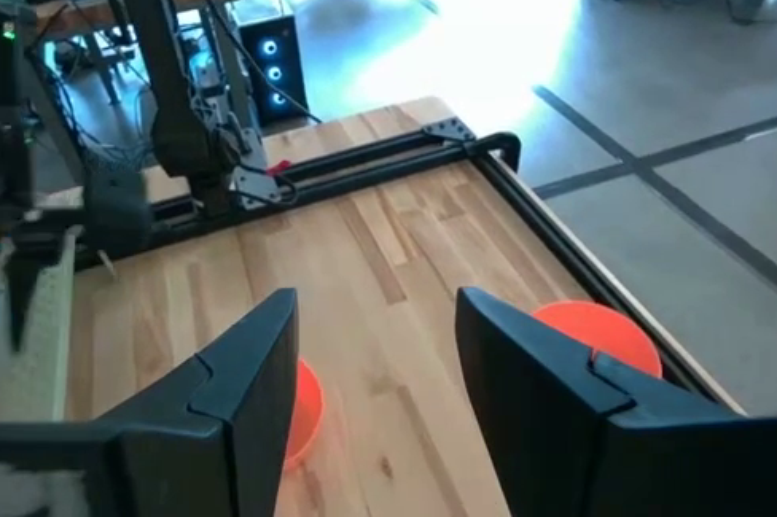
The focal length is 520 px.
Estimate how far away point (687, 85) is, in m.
2.375
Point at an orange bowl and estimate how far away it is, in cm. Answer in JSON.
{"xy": [308, 406], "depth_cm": 50.0}
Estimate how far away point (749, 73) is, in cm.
239.6
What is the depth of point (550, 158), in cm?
208.1
